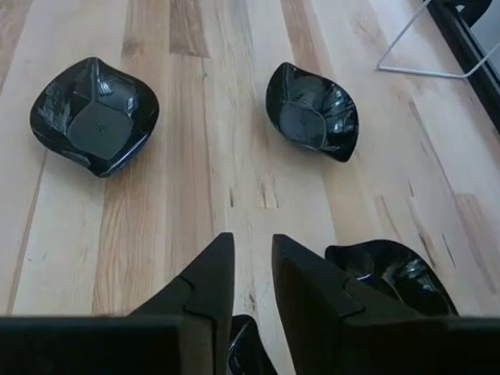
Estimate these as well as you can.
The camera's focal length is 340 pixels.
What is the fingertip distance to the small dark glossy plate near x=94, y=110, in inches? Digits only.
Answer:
7.9
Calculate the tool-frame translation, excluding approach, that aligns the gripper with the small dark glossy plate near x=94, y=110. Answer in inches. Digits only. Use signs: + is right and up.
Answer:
(-4.3, 0.8)
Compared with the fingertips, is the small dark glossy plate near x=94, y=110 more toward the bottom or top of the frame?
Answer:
top
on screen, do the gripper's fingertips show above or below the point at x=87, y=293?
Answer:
above
